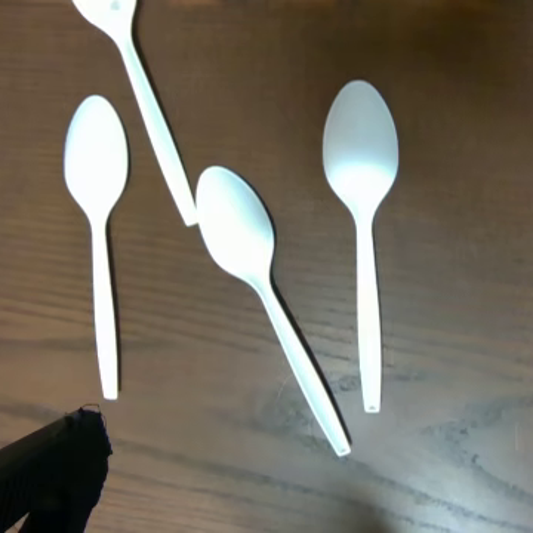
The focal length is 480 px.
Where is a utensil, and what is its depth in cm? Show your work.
Location: (360, 138)
Endpoints: (360, 82), (360, 373)
Size in the image = 373 - 82 = 291 px
Physical size ~ 14.9 cm
Depth = focal length * physical size / size in the image = 480 * 14.9 / 291 = 24.6 cm
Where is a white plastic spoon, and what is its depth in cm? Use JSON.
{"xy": [96, 148], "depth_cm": 26.0}
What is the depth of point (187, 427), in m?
0.275
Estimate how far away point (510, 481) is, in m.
0.252
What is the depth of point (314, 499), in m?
0.269
